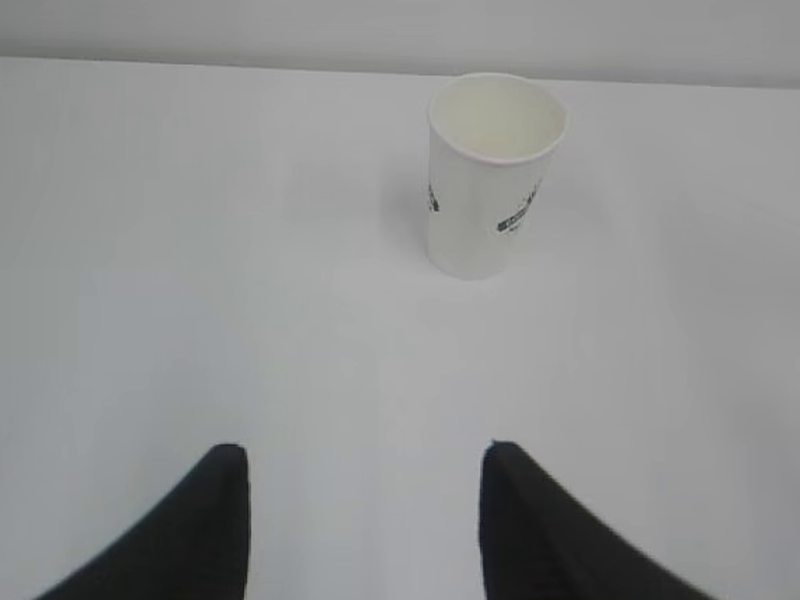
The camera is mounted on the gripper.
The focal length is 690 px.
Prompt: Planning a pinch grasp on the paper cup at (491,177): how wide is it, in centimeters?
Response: Something like 7.5 centimeters.

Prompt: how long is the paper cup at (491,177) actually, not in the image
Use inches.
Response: Around 5.1 inches, longest side.

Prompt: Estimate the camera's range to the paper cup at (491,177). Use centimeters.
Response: Roughly 39.7 centimeters from the viewpoint.

